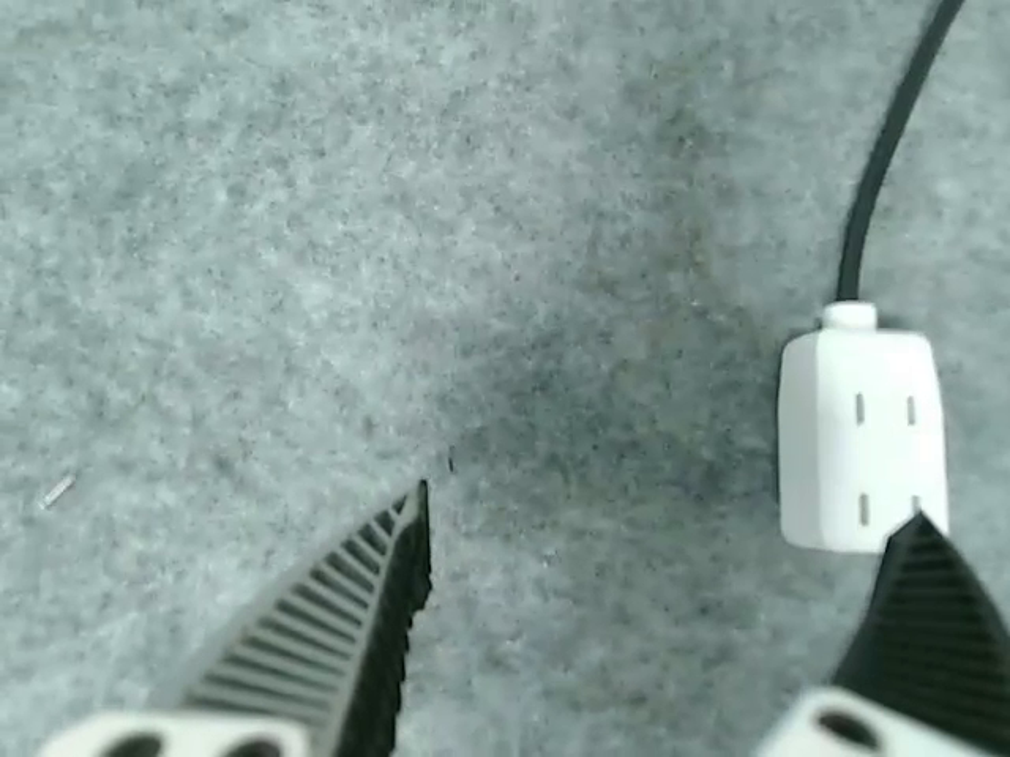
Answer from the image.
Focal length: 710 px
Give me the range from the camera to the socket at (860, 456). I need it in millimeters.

Approximately 154 millimeters

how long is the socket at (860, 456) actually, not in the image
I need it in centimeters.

Approximately 5.8 centimeters

